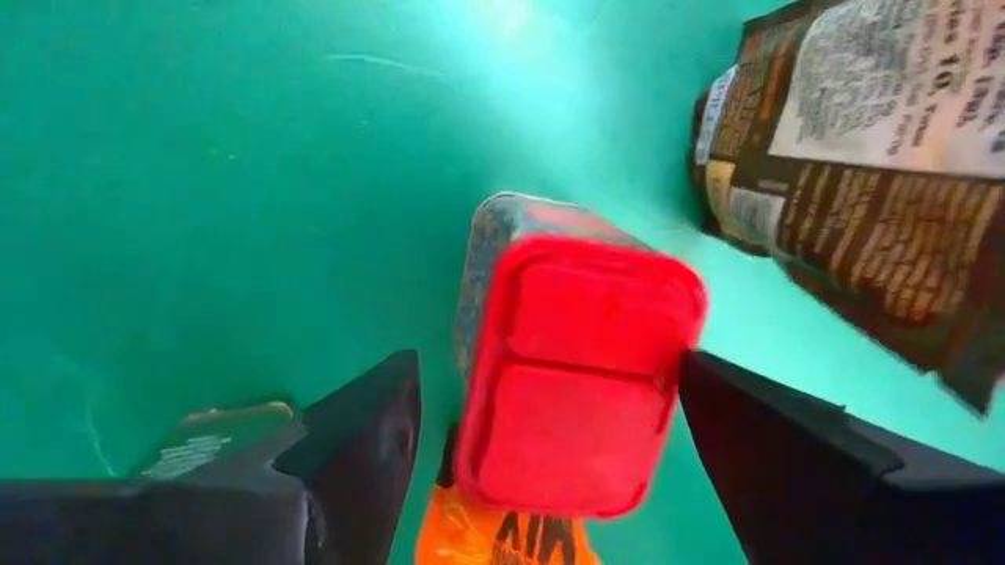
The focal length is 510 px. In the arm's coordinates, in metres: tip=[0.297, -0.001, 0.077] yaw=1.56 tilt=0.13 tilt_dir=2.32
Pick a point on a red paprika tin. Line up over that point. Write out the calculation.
Red paprika tin: at (577, 377)
Where the gripper would land: (559, 370)
Error right in the image ≈ 0.002 m
Error up in the image ≈ 0.003 m
Image right, in the arm's axes = (cos(yaw), sin(yaw)) = (cos(1.56), sin(1.56)) = (0.011, 1.000)
Image up, in the arm's axes = (-sin(yaw), cos(yaw)) = (-1.000, 0.011)
Move = error right × image right + error up × image up = 0.002 × (0.011, 1.000) + 0.003 × (-1.000, 0.011) = (-0.003, 0.002) m
Goal = tip + move = (0.297, -0.001) + (-0.003, 0.002) = (0.294, 0.001) m
Distance to move = √((-0.003)² + 0.002²) = 0.004 m
Lined up before moving (within 0.02 m)? 0.004 < 0.02, so yes
